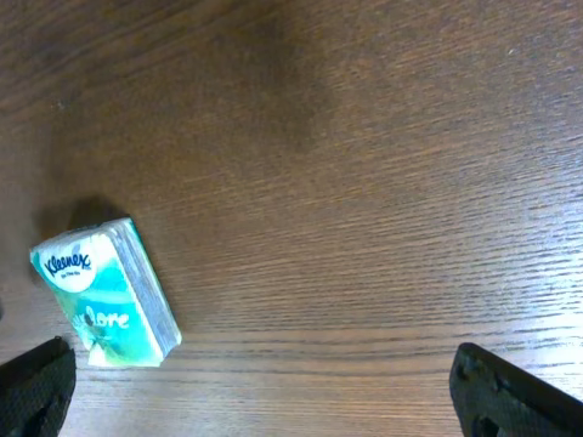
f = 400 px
Give me the range from the camera to the Kleenex tissue pack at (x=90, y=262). Round it. Tell me briefly.
19 cm or so.

how far left-right is the Kleenex tissue pack relative to the hand
Round it. Tell me briefly.
Approximately 8 cm left.

